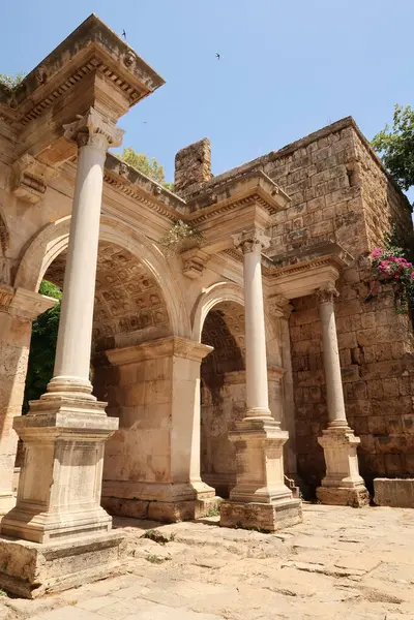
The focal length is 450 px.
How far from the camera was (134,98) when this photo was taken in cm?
585

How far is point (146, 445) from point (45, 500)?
4148 mm

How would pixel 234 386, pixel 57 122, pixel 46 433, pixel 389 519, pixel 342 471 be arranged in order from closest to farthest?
pixel 46 433 → pixel 57 122 → pixel 389 519 → pixel 342 471 → pixel 234 386

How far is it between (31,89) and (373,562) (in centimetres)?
705

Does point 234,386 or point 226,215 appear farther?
point 234,386

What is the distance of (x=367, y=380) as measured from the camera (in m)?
10.9

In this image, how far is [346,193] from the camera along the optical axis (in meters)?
12.3

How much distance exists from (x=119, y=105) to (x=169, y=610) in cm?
542

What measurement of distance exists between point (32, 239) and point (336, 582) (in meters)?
5.55

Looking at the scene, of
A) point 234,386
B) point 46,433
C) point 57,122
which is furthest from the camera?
point 234,386

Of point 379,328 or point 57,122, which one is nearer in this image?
point 57,122

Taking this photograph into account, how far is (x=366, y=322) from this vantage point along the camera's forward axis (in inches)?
439

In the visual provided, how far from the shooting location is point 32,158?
623 cm

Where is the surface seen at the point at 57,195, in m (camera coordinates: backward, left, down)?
(-6.91, 2.29, -1.75)

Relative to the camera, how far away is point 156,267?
28.0 ft

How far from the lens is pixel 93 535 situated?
4.13m

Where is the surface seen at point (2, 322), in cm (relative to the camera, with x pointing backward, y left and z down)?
(-587, 266, 17)

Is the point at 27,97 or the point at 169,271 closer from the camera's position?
the point at 27,97

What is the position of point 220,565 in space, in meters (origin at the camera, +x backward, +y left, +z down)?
(-4.72, -0.15, 2.68)

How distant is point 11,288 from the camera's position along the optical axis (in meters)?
5.86

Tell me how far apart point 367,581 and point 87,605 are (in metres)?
2.46

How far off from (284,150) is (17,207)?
9823 millimetres

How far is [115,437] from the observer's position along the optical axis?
8.66m
